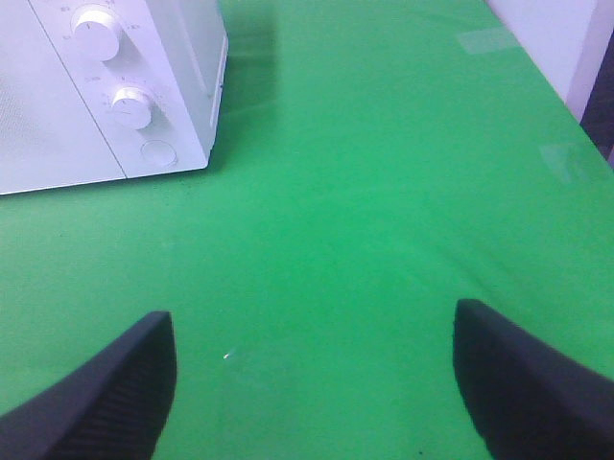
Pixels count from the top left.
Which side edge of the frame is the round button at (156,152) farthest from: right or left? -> right
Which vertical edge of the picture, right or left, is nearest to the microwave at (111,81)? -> left
